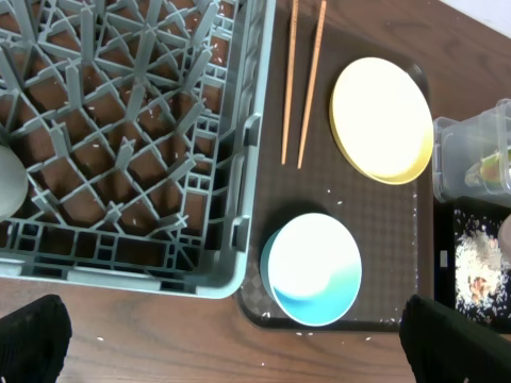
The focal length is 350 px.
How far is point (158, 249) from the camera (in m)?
0.350
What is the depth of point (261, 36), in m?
0.336
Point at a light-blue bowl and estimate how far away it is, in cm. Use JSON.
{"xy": [316, 310], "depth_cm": 39.1}
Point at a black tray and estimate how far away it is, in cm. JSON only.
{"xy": [384, 213], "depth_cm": 48.0}
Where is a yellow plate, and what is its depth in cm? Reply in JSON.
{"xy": [380, 115], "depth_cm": 50.0}
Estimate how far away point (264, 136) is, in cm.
42.6
